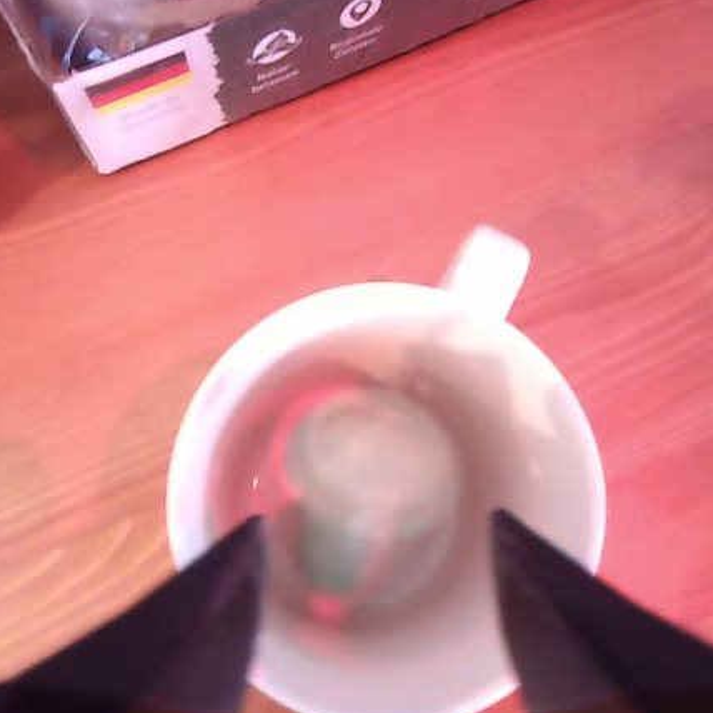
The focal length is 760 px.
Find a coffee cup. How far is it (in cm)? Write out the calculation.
Position in the image: (412, 655)
Opposite edges: (307, 296), (473, 712)
Size in pixels = sqrt((473 - 307)^2 + (712 - 296)^2) = 448 px
Actual size: about 8.2 cm
Depth = focal length * actual size / size in pixels = 760 * 8.2 / 448 = 13.9 cm
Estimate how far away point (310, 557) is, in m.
0.197
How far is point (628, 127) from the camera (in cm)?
24.8
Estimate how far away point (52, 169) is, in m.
0.231
